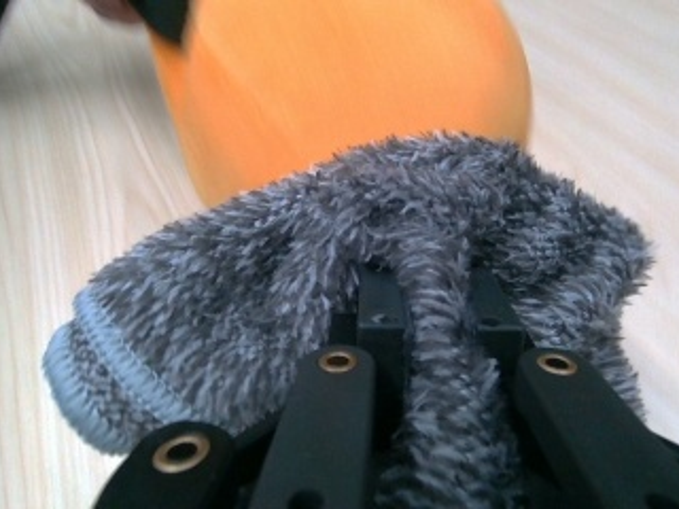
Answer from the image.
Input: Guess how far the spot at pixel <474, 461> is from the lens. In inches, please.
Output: It's 2.5 inches away.
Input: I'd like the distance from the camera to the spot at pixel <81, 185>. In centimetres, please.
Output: About 23.8 centimetres.
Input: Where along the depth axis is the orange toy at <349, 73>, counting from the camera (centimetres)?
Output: 13.6 centimetres.
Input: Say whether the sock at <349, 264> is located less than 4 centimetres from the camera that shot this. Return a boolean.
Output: False
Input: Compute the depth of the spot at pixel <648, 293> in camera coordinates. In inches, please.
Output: Close to 6.3 inches.
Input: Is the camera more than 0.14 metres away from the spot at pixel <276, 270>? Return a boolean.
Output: False
